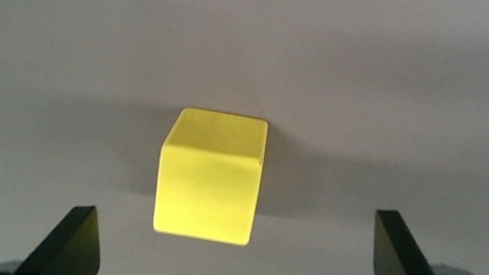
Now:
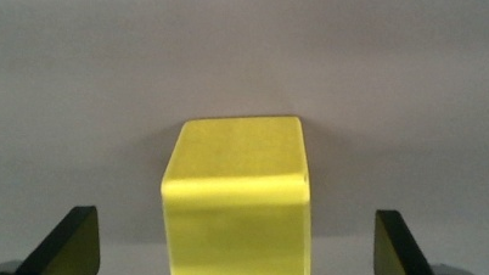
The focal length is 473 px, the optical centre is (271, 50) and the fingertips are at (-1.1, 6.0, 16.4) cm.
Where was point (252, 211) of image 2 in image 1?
[220, 177]
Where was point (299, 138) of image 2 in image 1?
[263, 136]
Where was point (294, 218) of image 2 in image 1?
[247, 188]
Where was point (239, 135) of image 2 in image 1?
[221, 125]
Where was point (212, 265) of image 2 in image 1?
[184, 210]
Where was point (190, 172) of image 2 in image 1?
[183, 142]
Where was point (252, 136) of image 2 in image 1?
[230, 128]
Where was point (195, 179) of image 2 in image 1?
[186, 147]
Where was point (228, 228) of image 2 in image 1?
[201, 185]
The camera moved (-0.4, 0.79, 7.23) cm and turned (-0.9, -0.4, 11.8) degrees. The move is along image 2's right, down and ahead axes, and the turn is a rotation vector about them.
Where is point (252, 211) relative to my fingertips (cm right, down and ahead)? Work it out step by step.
Same point in image 1: (220, 177)
Lens distortion: small
Corrected for the turn = (220, 177) rotated by (0.9, 0.4, -11.8) degrees = (250, 176)
Parallax in y = 176 - 211 = -35 px
Pixels from centre = 176 - 50 = 126 px
Depth = (focal length * move down - pixels from centre * move ahead) / parallax = (473 * 0.79 - 126 * 7.23) / (-35) = (373.67 - 910.98) / (-35) = -537.31 / (-35) = 15.4 cm
Right of the camera = (x - centre x) * depth / focal length = (252 - 271) * 15.4 / 473 = -0.6 cm
Down from the camera = (y - centre y) * depth / focal length = (211 - 50) * 15.4 / 473 = 5.2 cm
Offset = (right, down, depth) - fingertips = (-0.6, 5.2, 15.4) - (-1.1, 6.0, 16.4) = (0.5, -0.8, -1.0) cm
Between the fingers? yes
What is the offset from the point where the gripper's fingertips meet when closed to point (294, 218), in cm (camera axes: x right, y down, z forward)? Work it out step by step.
Same point in image 1: (247, 188)
Lens distortion: small
Corrected for the turn = (247, 188) rotated by (0.9, 0.4, -11.8) degrees = (278, 182)
Parallax in y = 182 - 218 = -36 px
Pixels from centre = 182 - 50 = 132 px
Depth = (focal length * move down - pixels from centre * move ahead) / parallax = (473 * 0.79 - 132 * 7.23) / (-36) = (373.67 - 954.36) / (-36) = -580.69 / (-36) = 16.1 cm
Right of the camera = (x - centre x) * depth / focal length = (294 - 271) * 16.1 / 473 = 0.8 cm
Down from the camera = (y - centre y) * depth / focal length = (218 - 50) * 16.1 / 473 = 5.7 cm
Offset = (right, down, depth) - fingertips = (0.8, 5.7, 16.1) - (-1.1, 6.0, 16.4) = (1.9, -0.3, -0.3) cm
Between the fingers? yes
